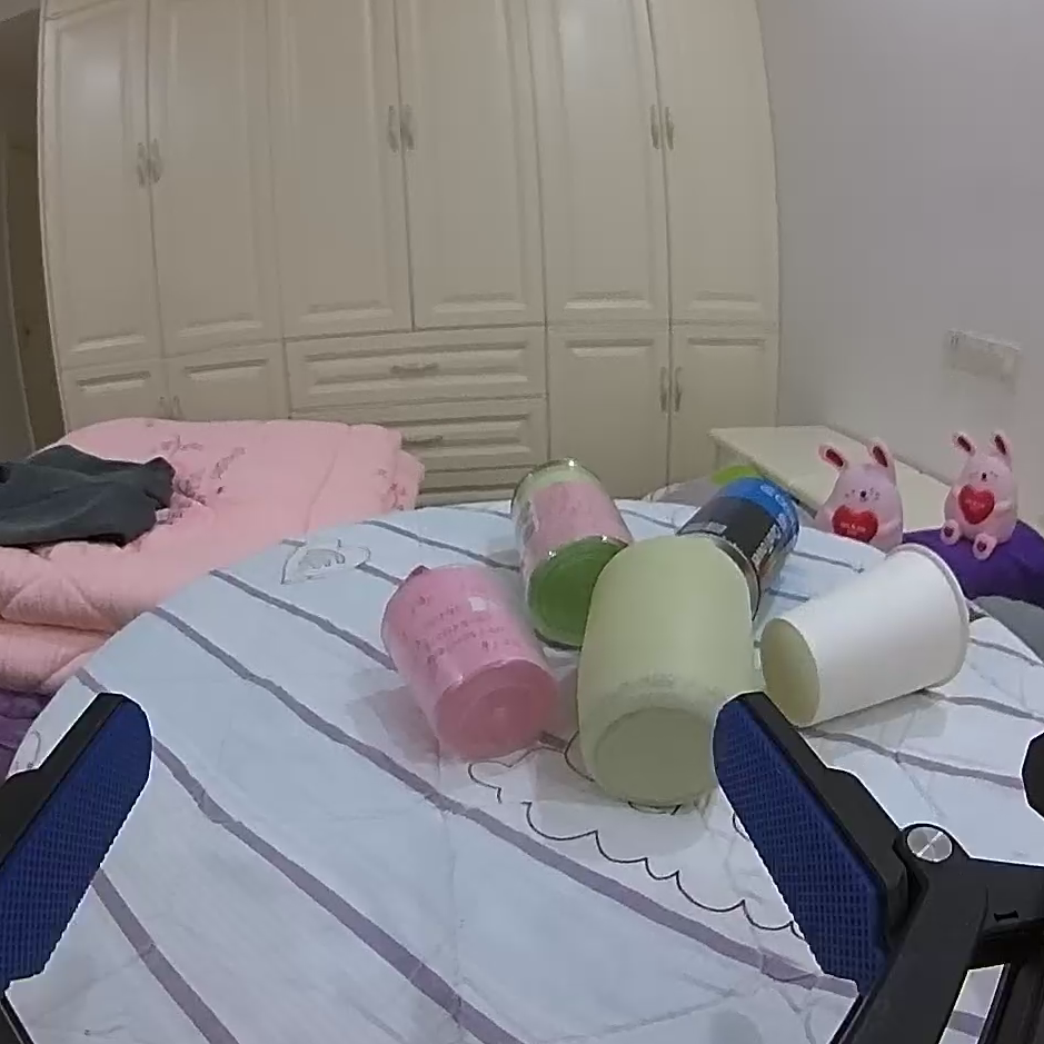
- grip width for the pink cup at 464,649: 5 centimeters
